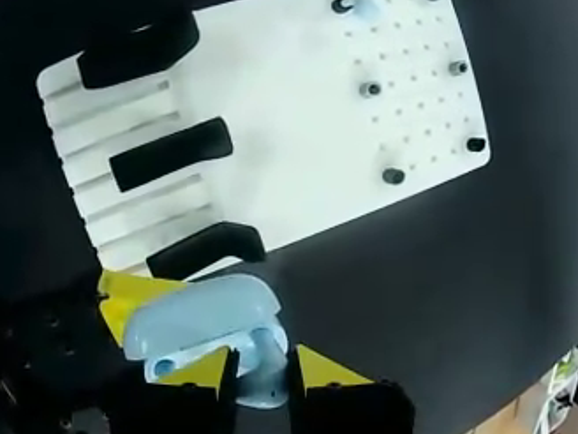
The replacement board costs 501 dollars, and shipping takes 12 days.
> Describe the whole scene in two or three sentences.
A white board with ridges, black blocks and small pegs lies on a dark surface. In front of it, a gripper with yellow parts is at a light blue, rounded case. Part of a cluttered, brighter background shows in the bottom right corner.
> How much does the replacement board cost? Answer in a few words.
501 dollars
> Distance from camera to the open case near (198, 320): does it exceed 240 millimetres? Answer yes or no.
No
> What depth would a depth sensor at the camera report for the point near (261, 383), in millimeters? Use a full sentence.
The distance from the camera to the point near (261, 383) comes out to 98 millimetres.
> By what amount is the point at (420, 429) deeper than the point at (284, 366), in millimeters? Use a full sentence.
The difference in camera distance, the point at (420, 429) minus the point at (284, 366), is 234 millimetres.
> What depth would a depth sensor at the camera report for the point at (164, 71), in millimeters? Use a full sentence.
From where the picture was taken, the point at (164, 71) is about 198 millimetres away.
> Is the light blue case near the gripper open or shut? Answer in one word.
Open
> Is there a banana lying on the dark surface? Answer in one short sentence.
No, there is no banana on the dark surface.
